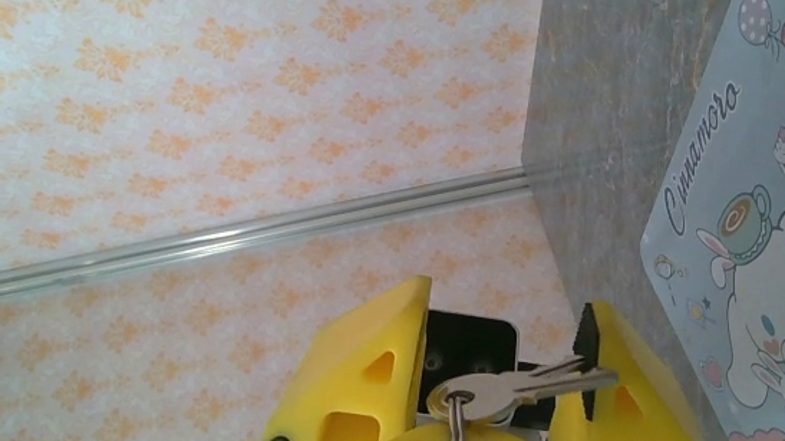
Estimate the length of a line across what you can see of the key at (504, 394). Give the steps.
Real size ~ 3.3 cm
Edge pixels: (428, 408), (617, 375)
Size in the image = sqrt((617 - 428)**2 + (408 - 375)**2) = 192 px
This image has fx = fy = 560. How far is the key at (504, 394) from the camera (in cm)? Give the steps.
Depth = focal length * real size / size in the image = 560 * 3.3 / 192 = 9.6 cm
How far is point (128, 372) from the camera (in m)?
0.805
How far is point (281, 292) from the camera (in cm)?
86.0
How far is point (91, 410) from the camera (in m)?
0.781
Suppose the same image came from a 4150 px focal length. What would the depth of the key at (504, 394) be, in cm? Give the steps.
Depth = focal length * real size / size in the image = 4150 * 3.3 / 192 = 71.3 cm
